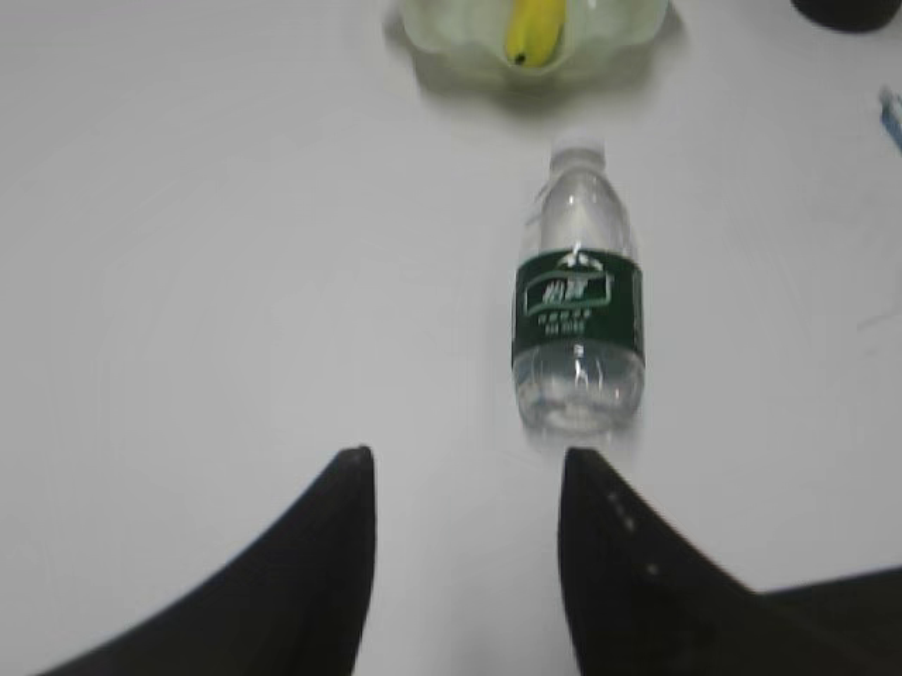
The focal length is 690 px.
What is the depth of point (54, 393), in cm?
37.1
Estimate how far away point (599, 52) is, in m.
0.448
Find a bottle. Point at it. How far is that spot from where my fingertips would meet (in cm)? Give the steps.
Where the fingertips would meet: pixel (466, 517), depth ≈ 12.0 cm
Bottle: pixel (578, 352), depth ≈ 32.5 cm
Ahead = object depth − fingertip depth = 32.5 − 12.0 = 20.5 cm
Right of the fingertips ≈ 5.7 cm
Down from the fingertips ≈ -1.7 cm
Distance = √(ahead² + right² + down²) = √(20.5² + 5.7² + (-1.7)²) = 21.3 cm
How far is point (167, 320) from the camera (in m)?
0.392
